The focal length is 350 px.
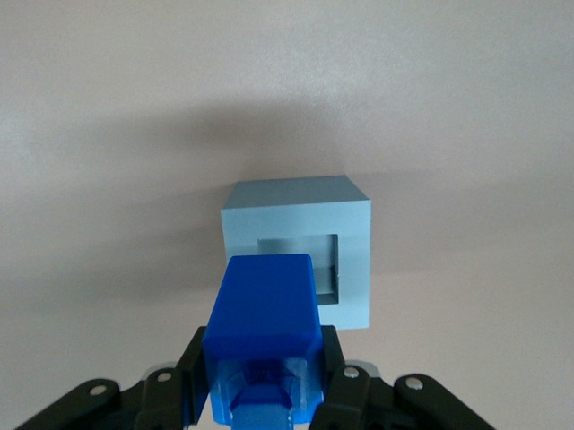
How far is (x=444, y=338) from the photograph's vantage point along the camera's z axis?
336mm

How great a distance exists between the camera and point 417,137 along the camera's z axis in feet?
0.911

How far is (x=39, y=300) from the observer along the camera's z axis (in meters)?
0.309

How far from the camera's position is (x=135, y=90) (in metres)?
0.260

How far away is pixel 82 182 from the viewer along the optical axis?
27.8 cm

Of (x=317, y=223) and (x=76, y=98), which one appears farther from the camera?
(x=76, y=98)

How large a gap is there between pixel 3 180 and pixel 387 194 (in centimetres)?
31.4

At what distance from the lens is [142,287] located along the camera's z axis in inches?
12.13

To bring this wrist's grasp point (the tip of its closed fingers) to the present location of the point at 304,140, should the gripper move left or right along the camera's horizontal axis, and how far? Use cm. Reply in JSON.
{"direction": "right", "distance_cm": 2.1}

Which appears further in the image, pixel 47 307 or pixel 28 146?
pixel 47 307

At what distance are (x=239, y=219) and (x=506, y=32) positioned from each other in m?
0.243

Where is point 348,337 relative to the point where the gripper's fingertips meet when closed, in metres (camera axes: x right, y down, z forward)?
(0.065, 0.064, 0.177)

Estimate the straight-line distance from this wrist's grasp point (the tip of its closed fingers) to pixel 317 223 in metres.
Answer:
0.079

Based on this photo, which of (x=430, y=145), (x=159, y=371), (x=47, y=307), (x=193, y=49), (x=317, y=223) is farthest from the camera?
(x=47, y=307)

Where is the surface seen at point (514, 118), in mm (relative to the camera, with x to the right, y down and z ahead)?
(180, -78, 276)

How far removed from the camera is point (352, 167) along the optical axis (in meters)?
0.283

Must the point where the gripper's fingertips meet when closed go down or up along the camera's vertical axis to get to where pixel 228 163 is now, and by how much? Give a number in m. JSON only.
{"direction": "up", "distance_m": 0.095}

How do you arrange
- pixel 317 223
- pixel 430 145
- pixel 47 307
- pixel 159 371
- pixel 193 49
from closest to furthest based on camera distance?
1. pixel 159 371
2. pixel 317 223
3. pixel 193 49
4. pixel 430 145
5. pixel 47 307

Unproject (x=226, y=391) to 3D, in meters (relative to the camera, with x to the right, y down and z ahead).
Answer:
(-0.024, 0.065, 0.127)

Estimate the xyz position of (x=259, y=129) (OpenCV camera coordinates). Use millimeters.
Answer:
(-25, -68, 271)

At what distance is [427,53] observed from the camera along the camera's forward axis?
259 millimetres

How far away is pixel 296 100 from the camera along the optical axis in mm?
266

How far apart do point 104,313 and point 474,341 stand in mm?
355

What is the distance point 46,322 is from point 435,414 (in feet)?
1.152

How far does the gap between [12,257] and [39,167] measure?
0.087 metres

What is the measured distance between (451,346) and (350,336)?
103 mm
